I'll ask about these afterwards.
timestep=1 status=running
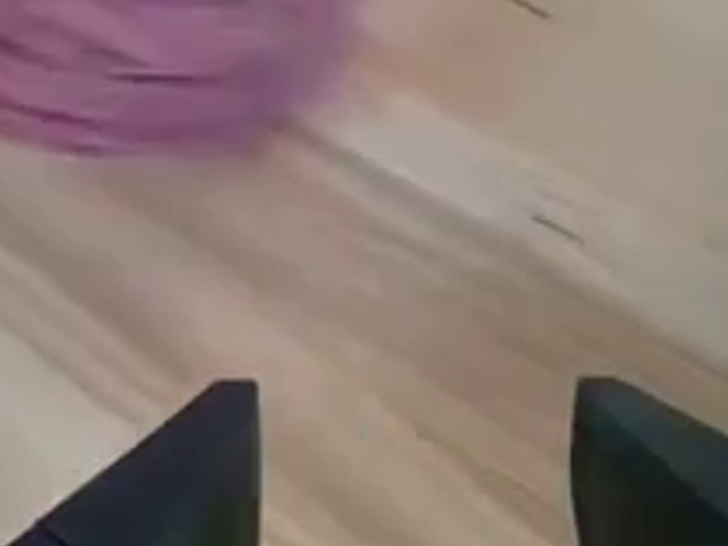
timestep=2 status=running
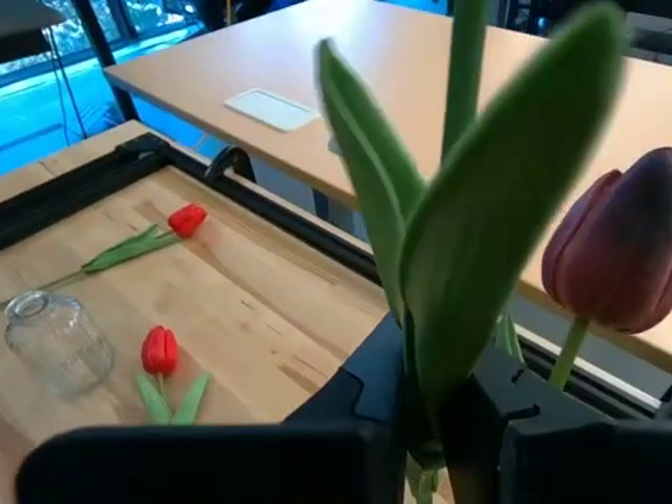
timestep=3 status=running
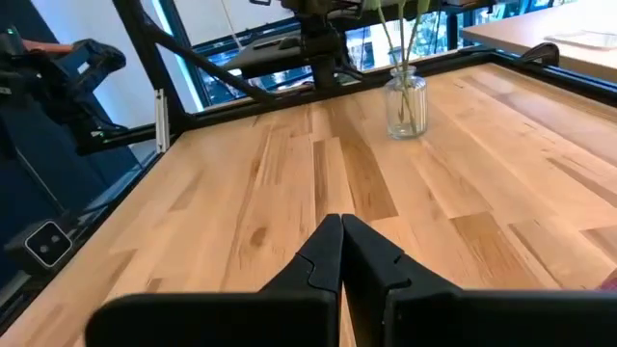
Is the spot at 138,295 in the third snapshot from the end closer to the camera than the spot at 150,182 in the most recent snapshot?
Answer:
Yep
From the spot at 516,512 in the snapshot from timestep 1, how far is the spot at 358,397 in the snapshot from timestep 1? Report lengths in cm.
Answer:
Roughly 3.1 cm
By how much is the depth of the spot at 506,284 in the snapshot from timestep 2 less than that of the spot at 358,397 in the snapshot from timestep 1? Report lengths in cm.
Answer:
12.3 cm
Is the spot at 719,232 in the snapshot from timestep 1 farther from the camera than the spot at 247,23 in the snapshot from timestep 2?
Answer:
Nope
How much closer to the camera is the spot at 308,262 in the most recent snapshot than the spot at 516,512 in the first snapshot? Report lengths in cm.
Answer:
11.2 cm
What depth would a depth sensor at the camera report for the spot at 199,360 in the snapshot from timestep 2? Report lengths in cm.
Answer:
Roughly 45.7 cm
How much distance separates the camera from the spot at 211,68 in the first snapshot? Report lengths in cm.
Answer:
Roughly 19.0 cm
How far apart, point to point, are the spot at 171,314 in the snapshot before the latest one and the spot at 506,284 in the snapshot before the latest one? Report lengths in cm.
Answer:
Roughly 48.5 cm
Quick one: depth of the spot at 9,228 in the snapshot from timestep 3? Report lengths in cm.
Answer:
Roughly 176.6 cm
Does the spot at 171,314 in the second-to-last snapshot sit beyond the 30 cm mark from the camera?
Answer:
Yep
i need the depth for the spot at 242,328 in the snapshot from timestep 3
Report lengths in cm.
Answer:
Roughly 3.5 cm
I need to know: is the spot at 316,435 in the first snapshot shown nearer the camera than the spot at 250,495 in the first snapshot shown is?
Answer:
Nope
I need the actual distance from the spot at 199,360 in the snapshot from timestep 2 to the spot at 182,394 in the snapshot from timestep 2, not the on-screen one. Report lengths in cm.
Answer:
Roughly 3.6 cm
